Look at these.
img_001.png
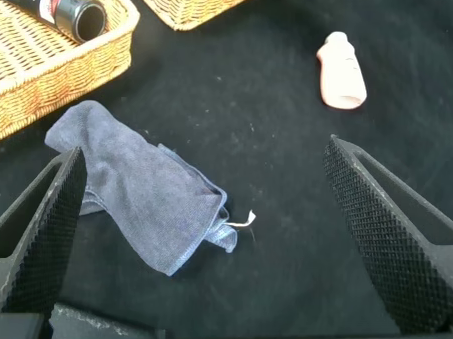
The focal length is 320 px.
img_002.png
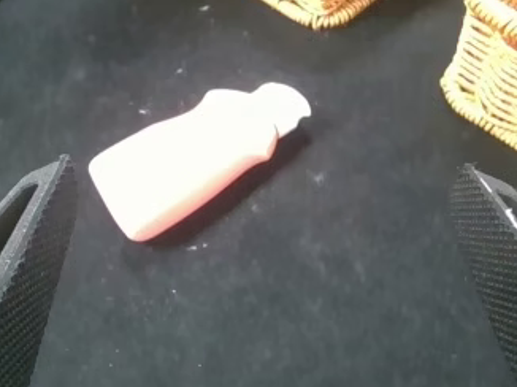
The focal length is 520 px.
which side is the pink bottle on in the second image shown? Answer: left
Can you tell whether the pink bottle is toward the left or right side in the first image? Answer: right
